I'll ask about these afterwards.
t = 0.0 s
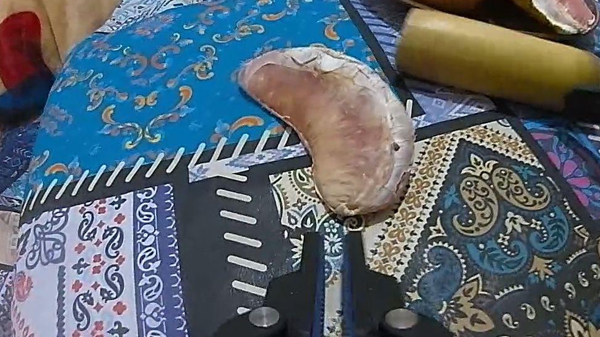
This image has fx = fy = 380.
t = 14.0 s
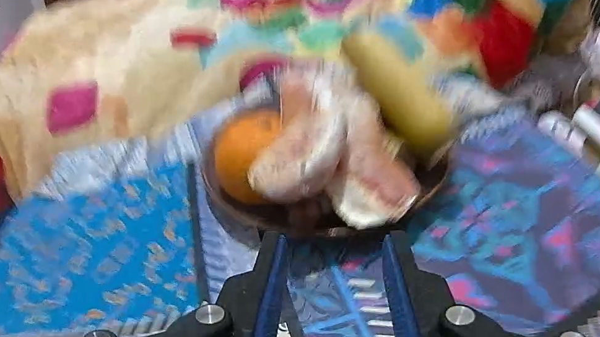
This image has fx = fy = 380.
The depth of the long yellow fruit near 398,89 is 250 millimetres.
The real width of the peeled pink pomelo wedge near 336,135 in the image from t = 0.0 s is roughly 43 millimetres.
